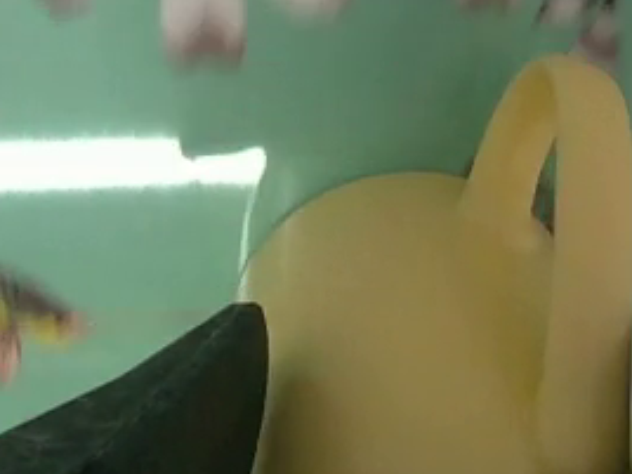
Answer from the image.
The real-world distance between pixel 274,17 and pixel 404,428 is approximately 9.0 centimetres.
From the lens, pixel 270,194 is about 20.1 centimetres away.
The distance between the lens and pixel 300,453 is 14.1 centimetres.
